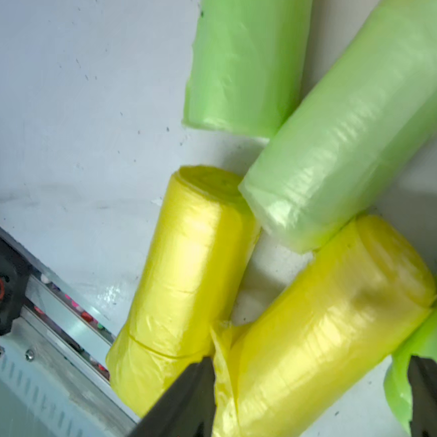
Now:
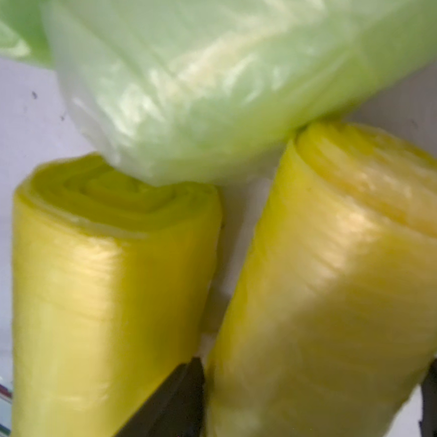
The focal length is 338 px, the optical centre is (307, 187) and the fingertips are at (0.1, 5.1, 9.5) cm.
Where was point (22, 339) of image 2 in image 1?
[159, 252]
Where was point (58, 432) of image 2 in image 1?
[162, 312]
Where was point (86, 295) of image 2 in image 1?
[201, 231]
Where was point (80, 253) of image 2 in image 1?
[202, 208]
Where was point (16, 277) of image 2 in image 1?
[162, 217]
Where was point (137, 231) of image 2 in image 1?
[229, 201]
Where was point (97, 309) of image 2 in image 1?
[205, 239]
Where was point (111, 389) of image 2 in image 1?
[198, 289]
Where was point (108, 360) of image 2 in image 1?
[202, 270]
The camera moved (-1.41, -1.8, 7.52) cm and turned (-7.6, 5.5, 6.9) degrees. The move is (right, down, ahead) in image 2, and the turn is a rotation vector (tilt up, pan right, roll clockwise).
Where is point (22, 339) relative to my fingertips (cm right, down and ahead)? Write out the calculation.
Same point in image 1: (159, 252)
Lens distortion: small
With the camera's turn undone = (159, 252) rotated by (7.6, -5.5, -6.9) degrees = (129, 228)
Parallax in y = 228 - 339 = -111 px
Pixels from centre = 228 - 187 = 41 px
Depth = (focal length · move down - pixels from centre · move ahead) / parallax = (338 · (-1.8) - 41 · 7.52) / (-111) = (-608.4 - 308.32) / (-111) = -916.72 / (-111) = 8.3 cm
Right of the camera ≈ -7.0 cm
Down from the camera ≈ 3.5 cm
Offset = (right, down, depth) - fingertips = (-7.0, 3.5, 8.3) - (0.1, 5.1, 9.5) = (-7.1, -1.6, -1.2) cm
Between the fingers? no
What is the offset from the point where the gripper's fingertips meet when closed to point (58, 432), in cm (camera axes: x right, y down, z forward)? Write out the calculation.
Same point in image 1: (162, 312)
Lens distortion: small
With the camera's turn undone = (162, 312) rotated by (7.6, -5.5, -6.9) degrees = (143, 286)
Parallax in y = 286 - 432 = -146 px
Pixels from centre = 286 - 187 = 99 px
Depth = (focal length · move down - pixels from centre · move ahead) / parallax = (338 · (-1.8) - 99 · 7.52) / (-146) = (-608.4 - 744.48) / (-146) = -1352.88 / (-146) = 9.3 cm
Right of the camera ≈ -6.9 cm
Down from the camera ≈ 6.3 cm
Offset = (right, down, depth) - fingertips = (-6.9, 6.3, 9.3) - (0.1, 5.1, 9.5) = (-7.0, 1.2, -0.2) cm
Between the fingers? no
